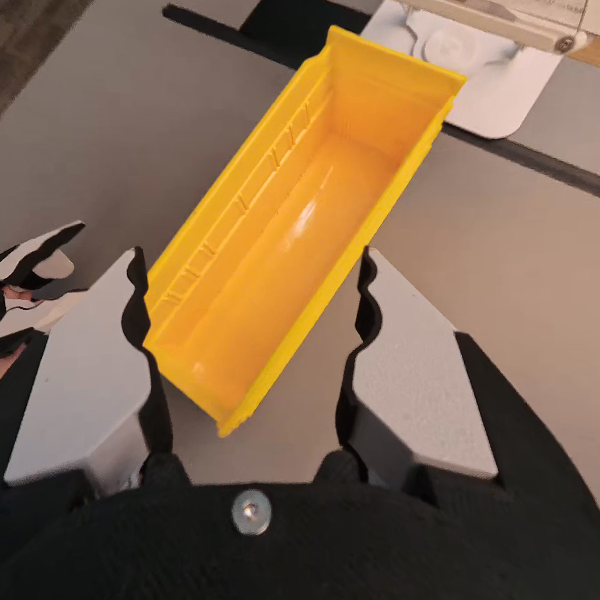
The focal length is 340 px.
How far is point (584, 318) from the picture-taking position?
1.246 ft

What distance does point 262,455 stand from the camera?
372 millimetres

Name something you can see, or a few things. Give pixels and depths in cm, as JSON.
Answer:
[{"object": "white stand", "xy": [504, 99], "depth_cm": 41.9}]

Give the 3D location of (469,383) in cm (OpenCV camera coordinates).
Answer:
(3.5, 1.7, 8.1)

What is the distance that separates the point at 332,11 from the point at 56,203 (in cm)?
47.4

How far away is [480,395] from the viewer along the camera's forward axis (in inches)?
3.12

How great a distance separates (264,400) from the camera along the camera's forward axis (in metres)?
0.380

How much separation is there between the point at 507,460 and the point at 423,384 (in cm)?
1.8

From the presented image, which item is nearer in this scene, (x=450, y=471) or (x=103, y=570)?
(x=103, y=570)

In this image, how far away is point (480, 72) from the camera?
1.398ft

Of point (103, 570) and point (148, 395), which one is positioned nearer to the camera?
point (103, 570)

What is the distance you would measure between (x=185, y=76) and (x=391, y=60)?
0.351 metres

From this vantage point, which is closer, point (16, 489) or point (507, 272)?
point (16, 489)

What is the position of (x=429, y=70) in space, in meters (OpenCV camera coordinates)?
(0.087, -0.160, 0.239)

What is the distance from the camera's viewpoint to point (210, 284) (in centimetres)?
30.1

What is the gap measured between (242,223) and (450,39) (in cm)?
37.7

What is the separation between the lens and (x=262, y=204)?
29.9 centimetres

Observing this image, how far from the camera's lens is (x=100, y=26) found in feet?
1.582
